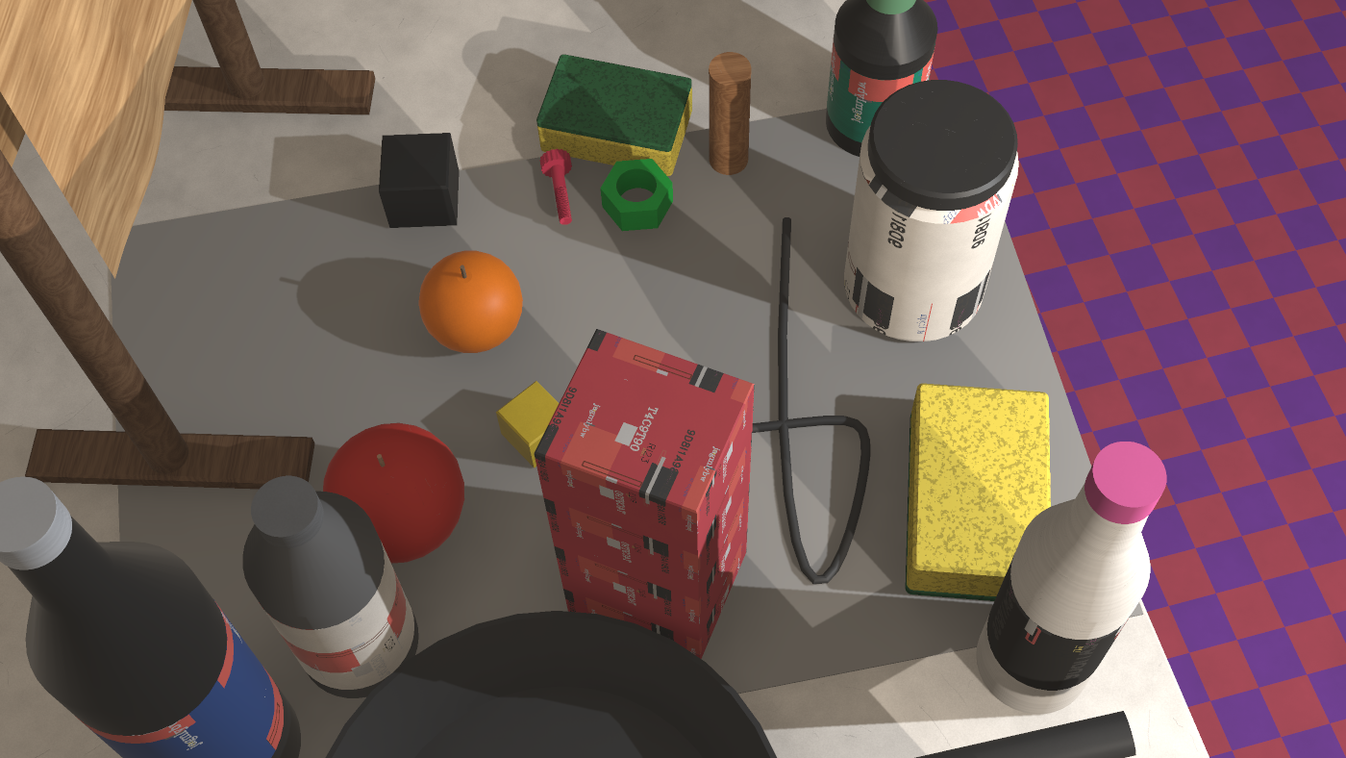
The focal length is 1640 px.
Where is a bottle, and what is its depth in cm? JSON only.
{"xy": [328, 587], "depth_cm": 75.7}
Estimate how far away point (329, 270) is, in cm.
100.1
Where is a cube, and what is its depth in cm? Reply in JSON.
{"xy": [419, 180], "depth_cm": 98.1}
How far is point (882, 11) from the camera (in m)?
0.936
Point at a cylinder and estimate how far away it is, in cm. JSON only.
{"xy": [729, 113], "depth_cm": 97.4}
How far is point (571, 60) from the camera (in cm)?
103.5
